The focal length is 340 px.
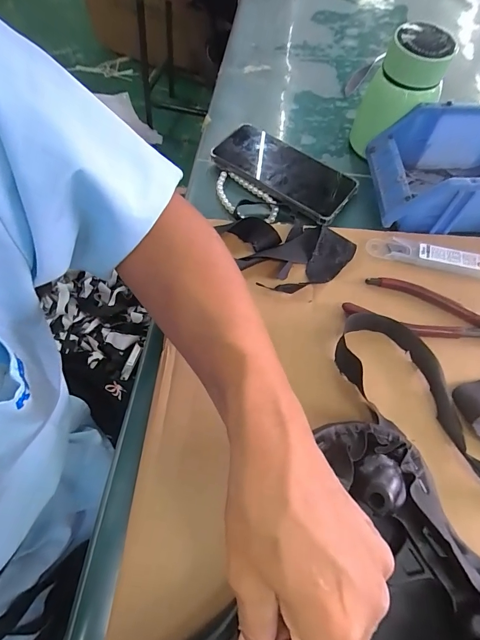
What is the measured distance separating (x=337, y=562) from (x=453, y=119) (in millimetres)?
435

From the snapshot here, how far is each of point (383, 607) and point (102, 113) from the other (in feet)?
0.876

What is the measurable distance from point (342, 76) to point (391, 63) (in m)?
0.230

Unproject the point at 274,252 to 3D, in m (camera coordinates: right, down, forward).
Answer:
(0.033, -0.064, 0.328)

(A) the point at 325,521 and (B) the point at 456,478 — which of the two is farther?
(B) the point at 456,478

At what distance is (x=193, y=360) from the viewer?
20.1 cm

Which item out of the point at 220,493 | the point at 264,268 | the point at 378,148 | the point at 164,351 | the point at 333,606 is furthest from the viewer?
the point at 378,148

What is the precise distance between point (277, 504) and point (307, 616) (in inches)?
1.61

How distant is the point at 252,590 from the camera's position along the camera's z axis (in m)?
0.150

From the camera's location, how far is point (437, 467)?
26.2 centimetres

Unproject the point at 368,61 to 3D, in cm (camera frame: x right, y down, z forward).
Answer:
(20.3, -40.8, 54.3)

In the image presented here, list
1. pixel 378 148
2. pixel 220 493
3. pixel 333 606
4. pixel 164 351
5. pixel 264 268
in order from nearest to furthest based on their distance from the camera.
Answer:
pixel 333 606
pixel 220 493
pixel 164 351
pixel 264 268
pixel 378 148

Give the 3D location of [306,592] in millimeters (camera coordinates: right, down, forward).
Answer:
(26, 107, 135)

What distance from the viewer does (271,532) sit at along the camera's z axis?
0.142 m

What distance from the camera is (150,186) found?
8.11 inches

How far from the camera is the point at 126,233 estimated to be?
197 millimetres

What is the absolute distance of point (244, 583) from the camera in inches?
5.88

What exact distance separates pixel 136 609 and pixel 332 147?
504 mm

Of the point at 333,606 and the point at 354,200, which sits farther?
the point at 354,200

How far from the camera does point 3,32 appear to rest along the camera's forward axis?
0.144m

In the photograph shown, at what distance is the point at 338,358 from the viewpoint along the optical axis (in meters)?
0.293

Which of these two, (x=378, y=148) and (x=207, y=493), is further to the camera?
(x=378, y=148)

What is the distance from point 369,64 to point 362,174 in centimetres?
25.8
